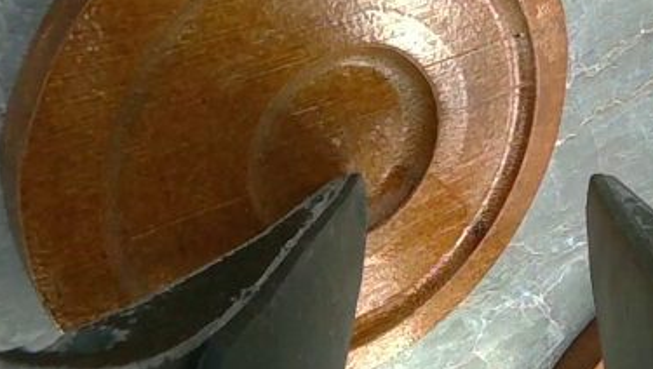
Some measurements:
distance from camera to the ringed brown coaster at [288, 80]: 13 centimeters
viewer distance to pixel [21, 114]: 12 centimeters
depth reading for pixel [42, 136]: 12 centimeters
real distance pixel [578, 18] to the ringed brown coaster at [288, 80]: 8 centimeters
camera-to-pixel [117, 206] distance: 13 centimeters
depth diff pixel [30, 322] - pixel [136, 68]: 2 centimeters
pixel [295, 162] distance to camera: 14 centimeters
measured distance pixel [295, 162] to pixel [117, 206]: 3 centimeters
